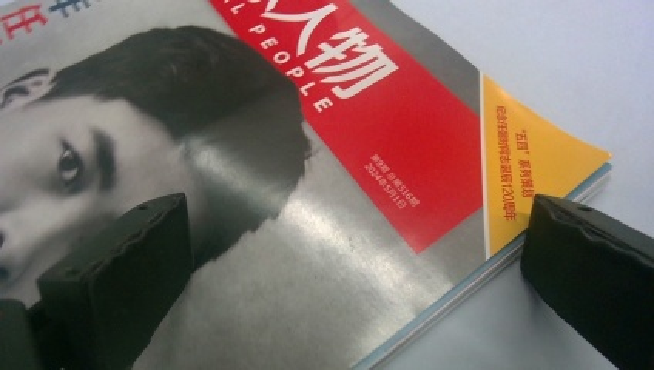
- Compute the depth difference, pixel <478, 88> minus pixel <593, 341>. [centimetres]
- 4.3 centimeters
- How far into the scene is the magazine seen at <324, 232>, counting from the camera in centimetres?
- 9.1 centimeters
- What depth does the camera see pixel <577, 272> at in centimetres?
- 6.9 centimeters
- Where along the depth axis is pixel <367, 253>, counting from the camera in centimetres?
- 8.8 centimeters
